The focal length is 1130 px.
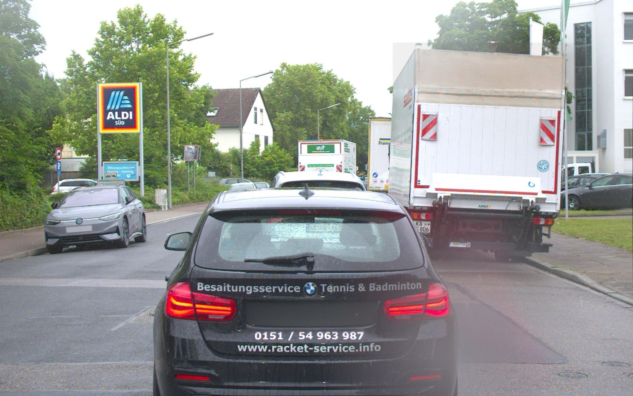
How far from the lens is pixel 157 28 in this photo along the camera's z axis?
67.8m

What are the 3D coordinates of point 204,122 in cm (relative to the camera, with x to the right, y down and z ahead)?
(-676, -433, 6928)

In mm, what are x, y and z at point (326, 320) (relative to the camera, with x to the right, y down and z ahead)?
(66, 657, 5897)

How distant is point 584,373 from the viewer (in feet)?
29.1

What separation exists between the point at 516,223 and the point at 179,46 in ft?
165

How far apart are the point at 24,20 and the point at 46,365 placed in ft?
99.4

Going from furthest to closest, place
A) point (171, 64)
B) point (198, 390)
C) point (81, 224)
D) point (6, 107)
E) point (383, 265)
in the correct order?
point (171, 64) > point (6, 107) > point (81, 224) > point (383, 265) > point (198, 390)

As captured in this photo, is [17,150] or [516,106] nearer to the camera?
[516,106]

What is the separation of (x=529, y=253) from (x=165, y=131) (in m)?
46.3

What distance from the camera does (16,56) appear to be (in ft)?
106

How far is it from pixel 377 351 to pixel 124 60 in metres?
61.1

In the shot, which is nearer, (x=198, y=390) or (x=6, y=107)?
(x=198, y=390)

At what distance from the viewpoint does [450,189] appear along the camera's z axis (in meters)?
18.9

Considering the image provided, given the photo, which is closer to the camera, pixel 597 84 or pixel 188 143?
pixel 188 143

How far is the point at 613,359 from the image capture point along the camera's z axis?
967cm

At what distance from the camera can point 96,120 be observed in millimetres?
67255

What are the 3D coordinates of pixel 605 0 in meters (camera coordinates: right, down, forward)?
(19.31, -12.75, 74.94)

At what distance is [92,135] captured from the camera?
64464mm

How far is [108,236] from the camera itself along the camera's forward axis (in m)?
26.1

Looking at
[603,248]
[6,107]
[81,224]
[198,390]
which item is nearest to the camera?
[198,390]

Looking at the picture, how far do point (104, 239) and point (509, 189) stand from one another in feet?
36.1

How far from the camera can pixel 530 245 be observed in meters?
19.5

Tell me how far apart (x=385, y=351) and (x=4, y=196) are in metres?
26.7
